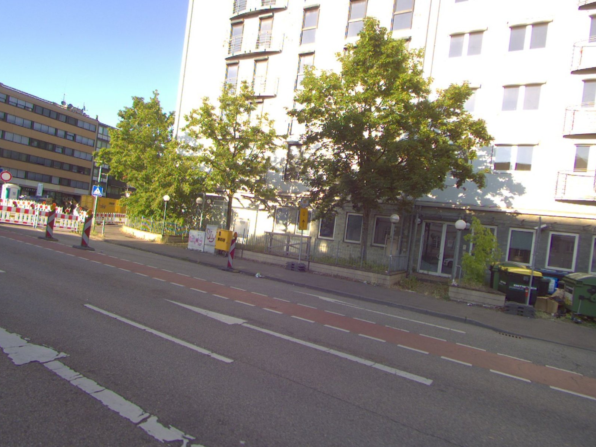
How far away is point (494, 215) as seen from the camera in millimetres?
18162

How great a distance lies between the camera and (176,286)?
8673mm

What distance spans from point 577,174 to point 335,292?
12.7 m

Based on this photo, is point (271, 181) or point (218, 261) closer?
point (218, 261)

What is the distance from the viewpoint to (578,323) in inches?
456

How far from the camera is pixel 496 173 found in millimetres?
18303

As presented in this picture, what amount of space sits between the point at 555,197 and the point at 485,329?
1046 centimetres

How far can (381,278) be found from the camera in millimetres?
14449

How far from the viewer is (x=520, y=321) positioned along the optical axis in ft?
36.5

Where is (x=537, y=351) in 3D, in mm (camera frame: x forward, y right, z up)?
(7695, 4852, -2505)

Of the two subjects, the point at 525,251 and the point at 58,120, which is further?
the point at 58,120

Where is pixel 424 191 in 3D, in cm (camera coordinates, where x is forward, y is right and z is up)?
(1322, 442, 108)

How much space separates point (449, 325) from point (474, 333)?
827mm

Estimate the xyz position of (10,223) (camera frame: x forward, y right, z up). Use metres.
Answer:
(19.83, -16.23, 0.02)

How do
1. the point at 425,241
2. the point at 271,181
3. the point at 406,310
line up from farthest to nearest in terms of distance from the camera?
the point at 271,181
the point at 425,241
the point at 406,310

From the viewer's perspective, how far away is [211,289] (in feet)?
29.8

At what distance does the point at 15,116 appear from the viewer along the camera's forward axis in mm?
59452

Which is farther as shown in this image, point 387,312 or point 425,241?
point 425,241

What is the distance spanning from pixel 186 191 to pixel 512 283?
17318 millimetres

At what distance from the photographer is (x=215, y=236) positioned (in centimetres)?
1822

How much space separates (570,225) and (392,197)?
25.3 feet

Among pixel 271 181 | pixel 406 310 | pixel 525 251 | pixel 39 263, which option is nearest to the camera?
pixel 39 263

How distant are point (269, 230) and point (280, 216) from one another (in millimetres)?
1112
